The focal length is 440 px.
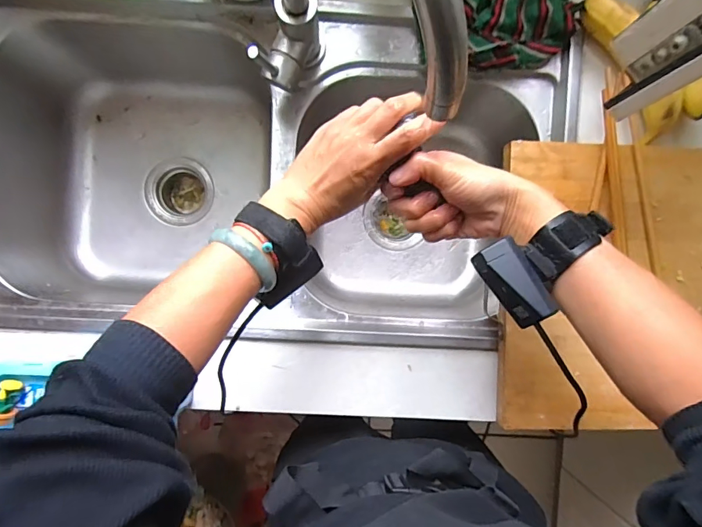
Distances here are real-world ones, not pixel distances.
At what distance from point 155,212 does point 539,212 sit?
595 millimetres

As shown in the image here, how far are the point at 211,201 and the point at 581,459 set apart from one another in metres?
1.13

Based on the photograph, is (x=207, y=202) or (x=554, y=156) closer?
(x=554, y=156)

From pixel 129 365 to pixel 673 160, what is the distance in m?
0.59

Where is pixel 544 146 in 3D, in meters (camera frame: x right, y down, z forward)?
(0.222, -0.132, 0.513)

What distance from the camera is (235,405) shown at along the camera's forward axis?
0.52 metres

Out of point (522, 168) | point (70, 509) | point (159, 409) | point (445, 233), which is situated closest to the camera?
point (70, 509)

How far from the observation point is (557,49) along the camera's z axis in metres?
0.54

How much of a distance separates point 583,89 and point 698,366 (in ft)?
1.33

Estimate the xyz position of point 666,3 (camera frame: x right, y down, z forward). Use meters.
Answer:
(0.223, -0.183, 0.322)

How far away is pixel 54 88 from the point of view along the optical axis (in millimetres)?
629

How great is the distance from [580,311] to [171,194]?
67.0 centimetres

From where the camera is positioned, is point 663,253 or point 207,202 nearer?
point 663,253

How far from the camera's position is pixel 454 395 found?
53.2 centimetres

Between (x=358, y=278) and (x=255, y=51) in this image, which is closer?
(x=255, y=51)

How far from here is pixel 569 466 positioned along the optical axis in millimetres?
1173

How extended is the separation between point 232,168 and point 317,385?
0.39 meters

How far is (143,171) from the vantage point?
71.3cm

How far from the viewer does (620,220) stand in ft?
1.68

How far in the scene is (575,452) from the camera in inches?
45.68

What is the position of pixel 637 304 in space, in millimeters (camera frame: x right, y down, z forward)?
(195, 29, 297)

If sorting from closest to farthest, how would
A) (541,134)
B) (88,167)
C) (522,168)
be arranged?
(522,168)
(541,134)
(88,167)

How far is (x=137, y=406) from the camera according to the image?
0.837 feet
